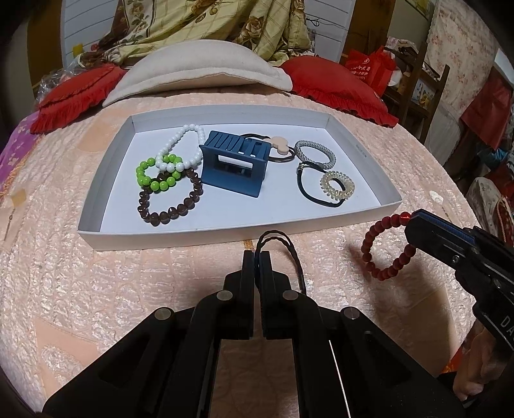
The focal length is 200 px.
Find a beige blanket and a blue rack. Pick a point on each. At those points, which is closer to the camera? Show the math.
Beige blanket: pixel (111, 295), depth ≈ 11.9 cm
Blue rack: pixel (225, 174), depth ≈ 19.3 cm
Compare the depths: 11.9 < 19.3
Answer: beige blanket
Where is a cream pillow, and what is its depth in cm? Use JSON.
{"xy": [202, 63], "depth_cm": 32.1}
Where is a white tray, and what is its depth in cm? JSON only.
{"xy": [111, 222], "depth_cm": 15.8}
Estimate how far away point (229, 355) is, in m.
0.110
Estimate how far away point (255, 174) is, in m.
0.188
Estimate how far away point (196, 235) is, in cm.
14.4
